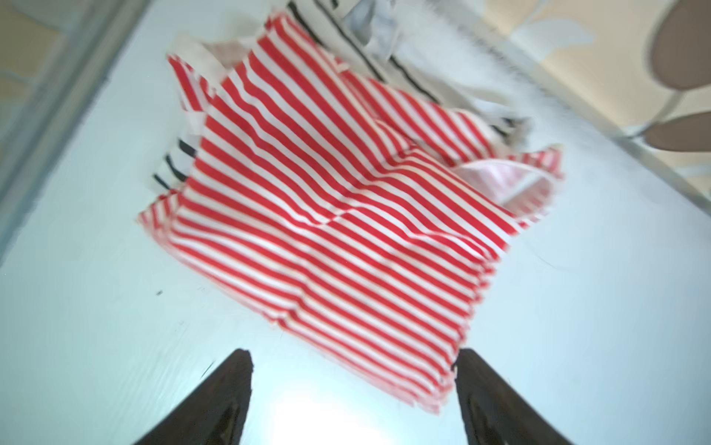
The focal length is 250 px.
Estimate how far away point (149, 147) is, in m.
0.182
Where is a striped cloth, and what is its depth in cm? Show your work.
Pixel: (324, 214)
Edge pixels: (202, 131), (488, 280)
Size in the image = √((488 - 202)² + (280 - 131)²) = 322 px
Actual size ≈ 22.4 cm
Distance from the camera = focal length × actual size / size in the image = 250 × 22.4 / 322 = 17.4 cm
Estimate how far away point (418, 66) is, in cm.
22.3
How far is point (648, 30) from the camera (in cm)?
20.7
